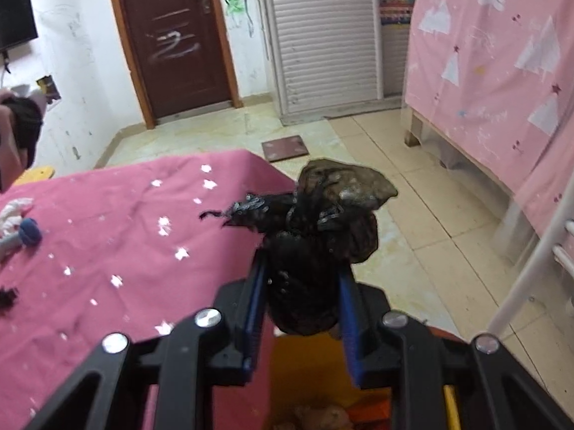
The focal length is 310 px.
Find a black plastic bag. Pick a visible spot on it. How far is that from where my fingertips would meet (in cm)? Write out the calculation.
Where the fingertips would meet: at (302, 274), depth ≈ 12.9 cm
Black plastic bag: at (320, 226), depth ≈ 10.5 cm
Ahead = object depth − fingertip depth = 10.5 − 12.9 = -2.4 cm
Right of the fingertips ≈ 0.6 cm
Down from the fingertips ≈ -2.4 cm
Distance = √(ahead² + right² + down²) = √((-2.4)² + 0.6² + (-2.4)²) = 3.4 cm
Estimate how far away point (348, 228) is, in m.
0.108
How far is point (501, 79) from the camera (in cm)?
94.2
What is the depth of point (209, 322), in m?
0.075
